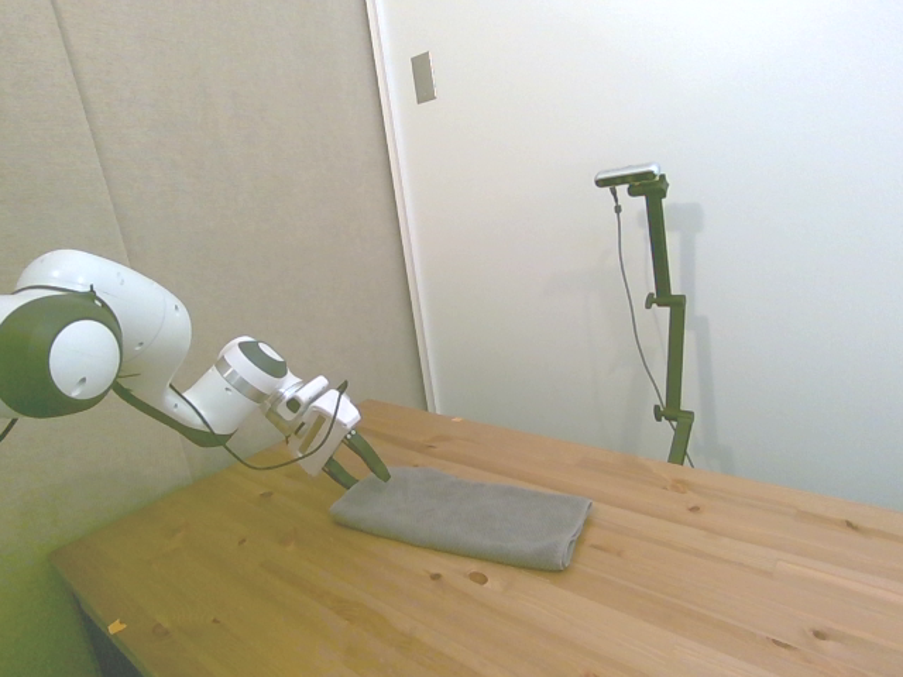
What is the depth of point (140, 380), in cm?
67.5
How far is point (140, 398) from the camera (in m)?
0.706
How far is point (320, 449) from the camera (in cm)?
94.8
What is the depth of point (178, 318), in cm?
66.5
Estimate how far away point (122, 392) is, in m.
0.688
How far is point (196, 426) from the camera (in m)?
0.819
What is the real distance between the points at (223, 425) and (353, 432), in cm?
19.8
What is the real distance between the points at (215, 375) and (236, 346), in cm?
5.4
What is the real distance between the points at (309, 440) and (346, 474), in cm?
8.9
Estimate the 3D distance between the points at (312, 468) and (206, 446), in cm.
20.2
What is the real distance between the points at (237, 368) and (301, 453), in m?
0.228
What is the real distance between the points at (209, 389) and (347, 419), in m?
0.210
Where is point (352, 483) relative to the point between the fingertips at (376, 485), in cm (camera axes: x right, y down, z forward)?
-4.5, 0.2, 2.7
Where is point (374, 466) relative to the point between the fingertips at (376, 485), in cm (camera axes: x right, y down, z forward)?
0.3, -4.2, -3.8
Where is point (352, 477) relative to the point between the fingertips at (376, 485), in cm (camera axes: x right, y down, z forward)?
-4.7, -0.6, 3.3
